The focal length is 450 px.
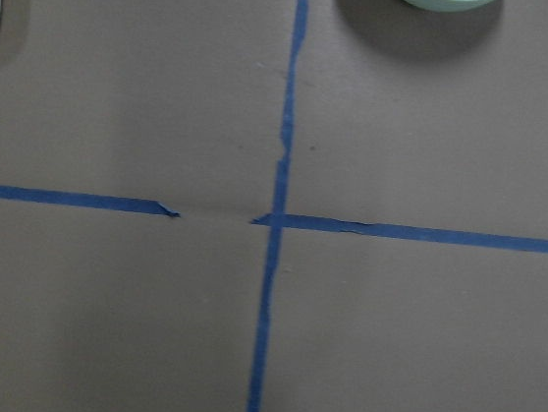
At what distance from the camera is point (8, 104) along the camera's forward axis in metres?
0.35

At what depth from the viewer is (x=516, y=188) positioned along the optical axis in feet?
1.14

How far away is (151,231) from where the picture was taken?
342mm

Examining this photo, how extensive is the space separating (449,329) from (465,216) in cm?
8.7

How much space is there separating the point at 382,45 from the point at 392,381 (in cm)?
25.6

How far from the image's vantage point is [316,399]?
0.34 m

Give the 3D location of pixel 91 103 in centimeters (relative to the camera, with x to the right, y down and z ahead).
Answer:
(-13.8, -7.7, 34.7)

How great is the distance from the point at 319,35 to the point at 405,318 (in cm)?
22.6

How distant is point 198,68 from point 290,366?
23.5 centimetres

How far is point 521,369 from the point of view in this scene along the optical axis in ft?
1.11

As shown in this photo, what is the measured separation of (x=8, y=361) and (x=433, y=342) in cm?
31.4

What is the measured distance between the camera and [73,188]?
34.3 centimetres

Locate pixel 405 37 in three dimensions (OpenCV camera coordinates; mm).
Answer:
(103, -132, 354)

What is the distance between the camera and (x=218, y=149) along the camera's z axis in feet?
1.14

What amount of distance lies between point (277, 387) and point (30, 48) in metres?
0.32

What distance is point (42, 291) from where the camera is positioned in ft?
1.11

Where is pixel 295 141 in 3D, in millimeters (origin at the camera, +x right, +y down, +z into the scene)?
(16, -50, 348)

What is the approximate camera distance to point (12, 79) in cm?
34.8
